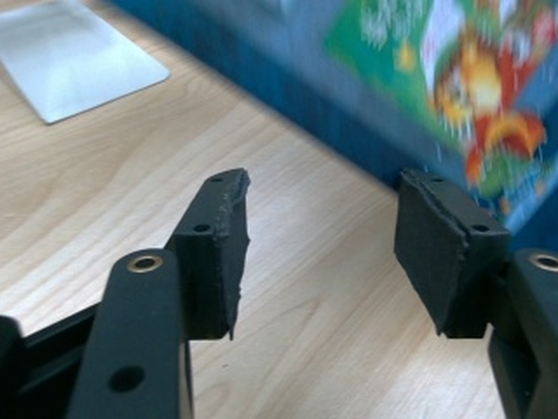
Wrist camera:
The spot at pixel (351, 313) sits 157 mm from the camera.
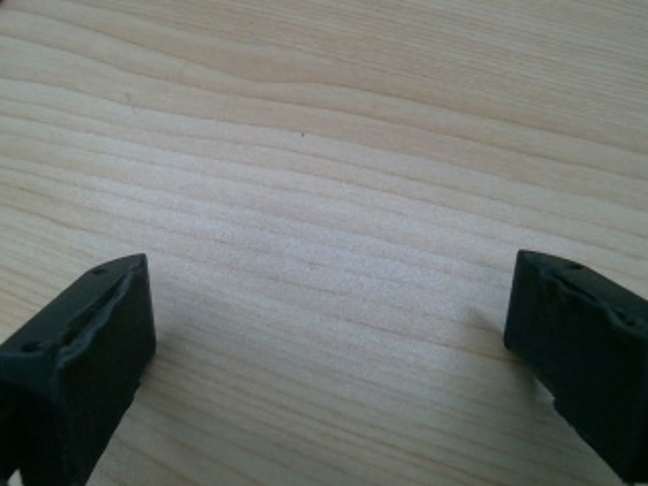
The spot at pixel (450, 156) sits 132 mm from the camera.
